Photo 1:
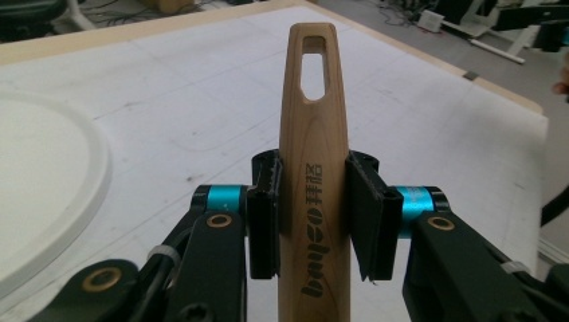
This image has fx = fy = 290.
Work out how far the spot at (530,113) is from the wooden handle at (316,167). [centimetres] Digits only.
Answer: 54.6
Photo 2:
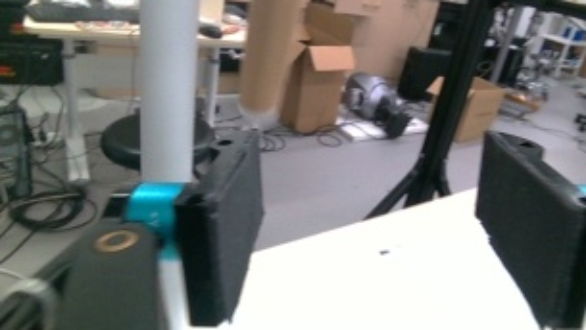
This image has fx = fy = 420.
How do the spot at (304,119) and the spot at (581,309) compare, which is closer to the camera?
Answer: spot at (581,309)
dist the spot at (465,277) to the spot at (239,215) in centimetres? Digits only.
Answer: 55.0
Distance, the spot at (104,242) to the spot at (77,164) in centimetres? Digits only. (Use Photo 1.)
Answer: 7.0
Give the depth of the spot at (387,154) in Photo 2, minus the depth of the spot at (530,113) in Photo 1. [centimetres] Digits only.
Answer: 191.5
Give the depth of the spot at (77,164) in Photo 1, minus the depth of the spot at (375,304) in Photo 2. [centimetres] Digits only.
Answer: -27.5
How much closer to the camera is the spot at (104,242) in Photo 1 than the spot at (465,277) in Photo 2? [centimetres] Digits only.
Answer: 36.4
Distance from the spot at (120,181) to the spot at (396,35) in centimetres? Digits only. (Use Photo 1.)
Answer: 286.8
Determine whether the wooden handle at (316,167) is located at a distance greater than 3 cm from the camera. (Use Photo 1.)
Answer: yes
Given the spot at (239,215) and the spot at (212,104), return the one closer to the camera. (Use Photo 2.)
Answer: spot at (239,215)
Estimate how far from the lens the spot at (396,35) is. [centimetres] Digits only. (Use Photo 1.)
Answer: 260.1
